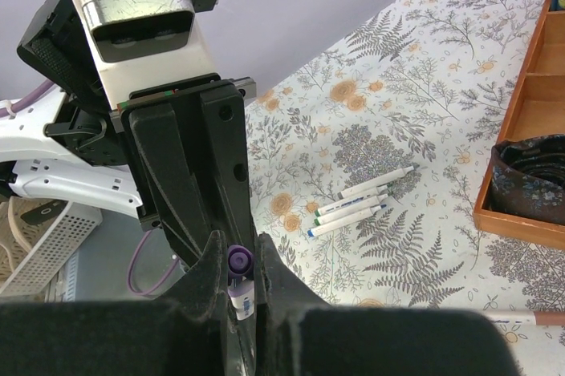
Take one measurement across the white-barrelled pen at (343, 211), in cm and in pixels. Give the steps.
True size ~ 10.4 cm
Edges: (314, 222), (388, 196)
Size in the image = sqrt((388 - 314)**2 + (222 - 196)**2) = 78 px
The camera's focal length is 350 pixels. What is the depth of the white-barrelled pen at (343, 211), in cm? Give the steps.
Distance from the camera = focal length * true size / size in the image = 350 * 10.4 / 78 = 46.7 cm
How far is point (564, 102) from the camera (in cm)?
38.8
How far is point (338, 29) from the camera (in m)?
0.674
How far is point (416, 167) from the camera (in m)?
0.456
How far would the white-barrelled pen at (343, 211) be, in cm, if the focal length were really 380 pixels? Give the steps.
Distance from the camera = focal length * true size / size in the image = 380 * 10.4 / 78 = 50.7 cm
